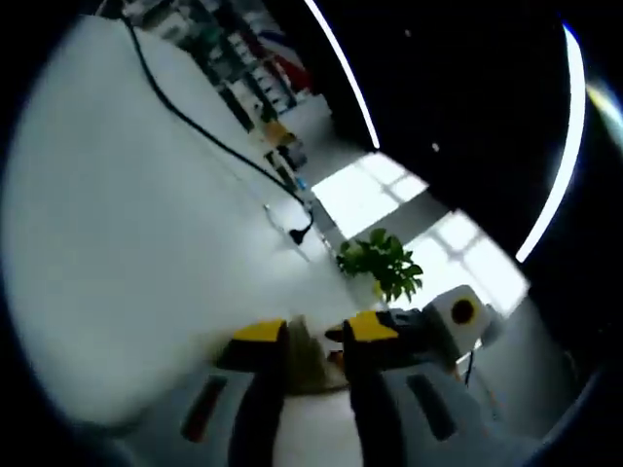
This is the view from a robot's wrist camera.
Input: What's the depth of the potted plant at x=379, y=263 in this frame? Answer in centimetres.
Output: I'd say 94.4 centimetres.
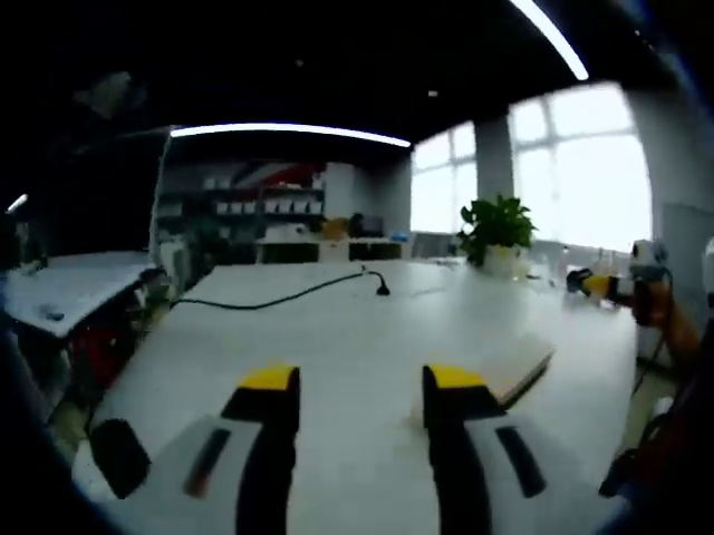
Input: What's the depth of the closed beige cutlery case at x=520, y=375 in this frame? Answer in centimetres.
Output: I'd say 20.5 centimetres.
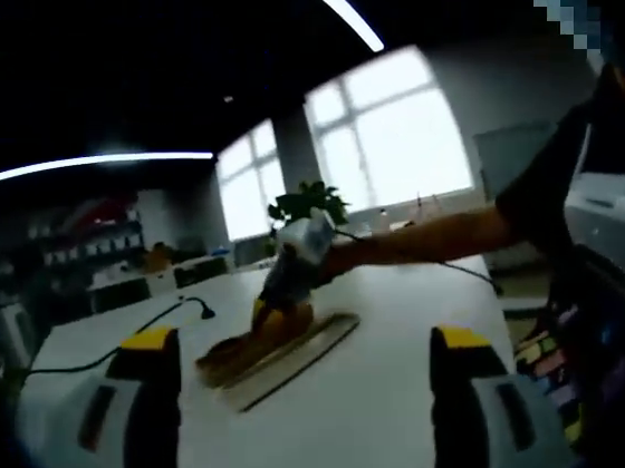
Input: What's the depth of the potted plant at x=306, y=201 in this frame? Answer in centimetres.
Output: I'd say 105.5 centimetres.
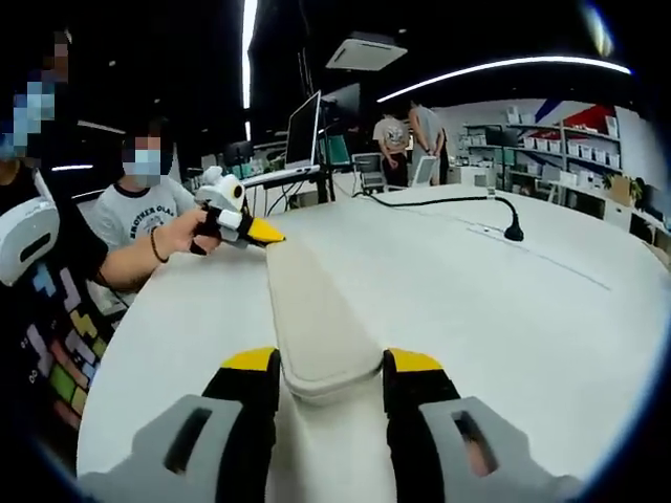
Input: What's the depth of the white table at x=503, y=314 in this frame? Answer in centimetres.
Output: I'd say 14.4 centimetres.
